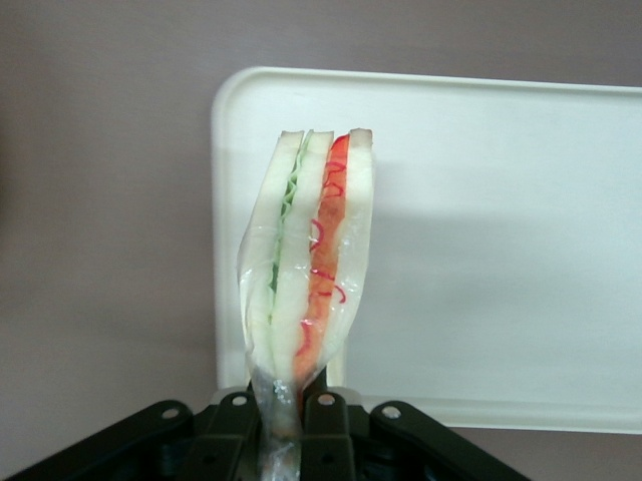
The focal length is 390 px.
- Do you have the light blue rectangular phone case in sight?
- No.
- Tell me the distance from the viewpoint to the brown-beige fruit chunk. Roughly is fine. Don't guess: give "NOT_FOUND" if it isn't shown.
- NOT_FOUND
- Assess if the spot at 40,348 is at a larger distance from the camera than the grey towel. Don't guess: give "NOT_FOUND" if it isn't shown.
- NOT_FOUND
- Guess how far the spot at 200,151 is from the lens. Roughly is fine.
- 0.27 m.
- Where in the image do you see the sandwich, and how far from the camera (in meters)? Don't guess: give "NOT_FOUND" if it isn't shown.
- 312,261, 0.15 m
